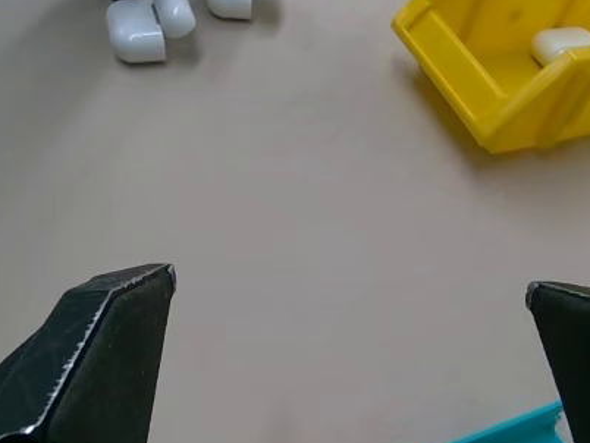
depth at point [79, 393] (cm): 6.2
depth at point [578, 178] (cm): 33.8
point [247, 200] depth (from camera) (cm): 29.4
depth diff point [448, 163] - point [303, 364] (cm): 9.3
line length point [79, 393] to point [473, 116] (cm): 30.2
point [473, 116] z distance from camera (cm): 32.6
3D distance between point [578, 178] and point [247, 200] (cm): 19.8
